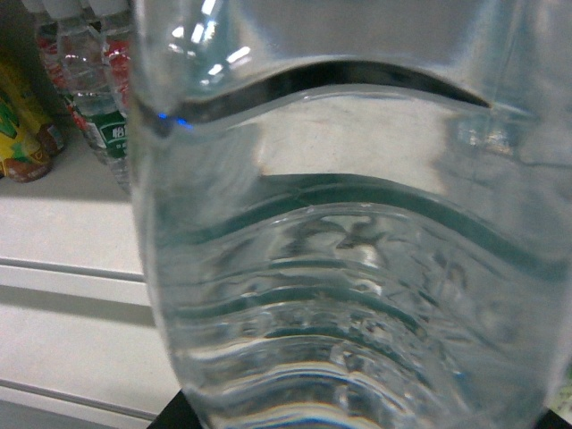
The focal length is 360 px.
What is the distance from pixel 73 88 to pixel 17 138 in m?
0.187

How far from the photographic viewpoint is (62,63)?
0.371 meters

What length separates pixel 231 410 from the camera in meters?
0.078

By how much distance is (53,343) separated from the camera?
611 mm

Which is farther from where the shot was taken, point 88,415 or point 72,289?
point 88,415

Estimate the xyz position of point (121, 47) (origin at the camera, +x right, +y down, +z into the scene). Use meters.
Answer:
(-0.156, -0.162, 0.326)

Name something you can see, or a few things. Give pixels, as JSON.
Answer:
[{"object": "carried bottle", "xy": [357, 251]}]

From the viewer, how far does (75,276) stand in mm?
377

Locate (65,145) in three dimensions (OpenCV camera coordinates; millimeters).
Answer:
(-385, -134, 606)

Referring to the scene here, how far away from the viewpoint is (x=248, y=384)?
0.083 metres

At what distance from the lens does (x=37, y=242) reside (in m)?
0.420

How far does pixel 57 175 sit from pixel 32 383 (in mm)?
333

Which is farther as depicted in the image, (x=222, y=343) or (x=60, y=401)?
(x=60, y=401)

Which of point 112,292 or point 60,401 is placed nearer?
point 112,292

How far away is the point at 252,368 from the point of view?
8.6 cm

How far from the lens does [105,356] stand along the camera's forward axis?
1.901 ft

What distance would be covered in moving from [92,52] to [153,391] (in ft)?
1.486
